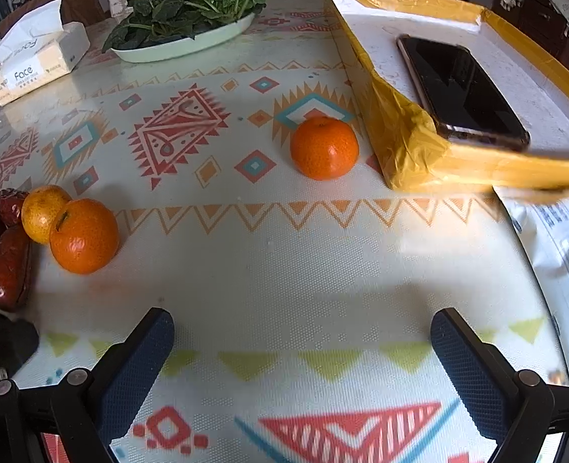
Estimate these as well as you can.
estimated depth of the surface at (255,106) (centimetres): 20
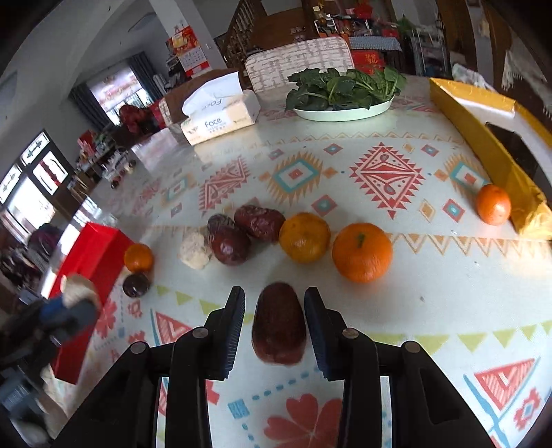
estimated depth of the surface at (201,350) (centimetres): 7
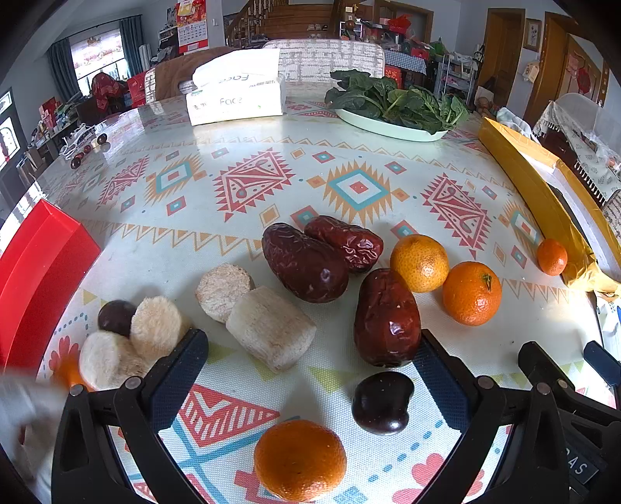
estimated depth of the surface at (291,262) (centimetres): 11
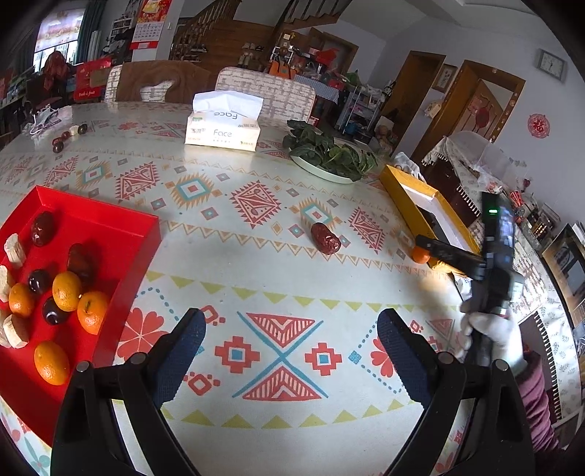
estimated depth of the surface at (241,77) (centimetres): 67
